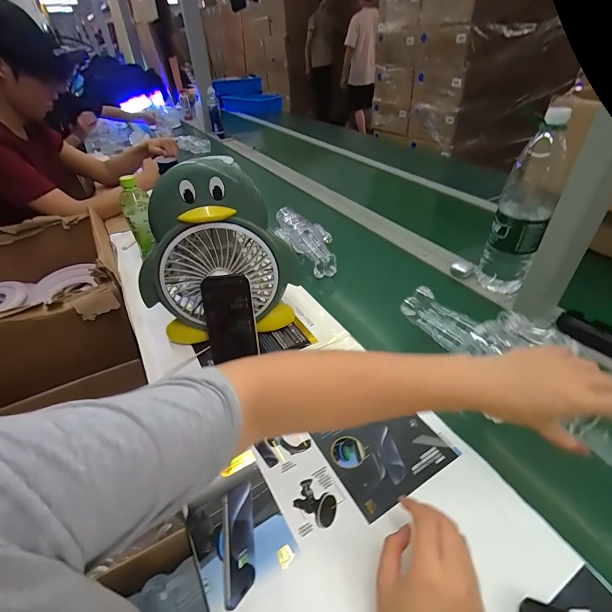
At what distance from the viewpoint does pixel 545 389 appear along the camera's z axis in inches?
12.09

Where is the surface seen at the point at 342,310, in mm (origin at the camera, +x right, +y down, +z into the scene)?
(84, 10, 782)

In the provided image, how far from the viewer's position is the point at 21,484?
17.2 centimetres

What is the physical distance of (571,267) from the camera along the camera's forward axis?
1.893ft

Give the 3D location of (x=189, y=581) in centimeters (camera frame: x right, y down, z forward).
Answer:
(-14.8, 35.1, 43.0)

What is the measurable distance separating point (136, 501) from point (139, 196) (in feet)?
2.376

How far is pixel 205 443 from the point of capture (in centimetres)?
25.1

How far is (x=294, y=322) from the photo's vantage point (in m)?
0.644

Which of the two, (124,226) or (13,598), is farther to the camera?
(124,226)

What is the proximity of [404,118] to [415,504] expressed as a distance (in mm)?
2688

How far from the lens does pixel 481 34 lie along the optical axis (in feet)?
6.247

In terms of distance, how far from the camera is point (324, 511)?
38.6cm

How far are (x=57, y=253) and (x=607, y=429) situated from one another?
126.9 centimetres

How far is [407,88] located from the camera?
2376 mm

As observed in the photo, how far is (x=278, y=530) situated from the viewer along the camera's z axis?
37.3 centimetres

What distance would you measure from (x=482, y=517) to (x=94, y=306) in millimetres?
784

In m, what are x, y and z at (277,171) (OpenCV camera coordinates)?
(-0.127, -0.606, 1.524)

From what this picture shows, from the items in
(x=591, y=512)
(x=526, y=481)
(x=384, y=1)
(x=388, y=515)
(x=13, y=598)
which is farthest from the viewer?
(x=384, y=1)

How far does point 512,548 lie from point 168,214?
0.586 m

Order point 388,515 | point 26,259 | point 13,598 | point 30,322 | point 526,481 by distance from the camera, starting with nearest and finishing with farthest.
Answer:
point 13,598
point 388,515
point 526,481
point 30,322
point 26,259

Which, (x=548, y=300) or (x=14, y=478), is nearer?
(x=14, y=478)

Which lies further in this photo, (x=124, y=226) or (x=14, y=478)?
(x=124, y=226)

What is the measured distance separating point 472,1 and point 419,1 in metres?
0.296
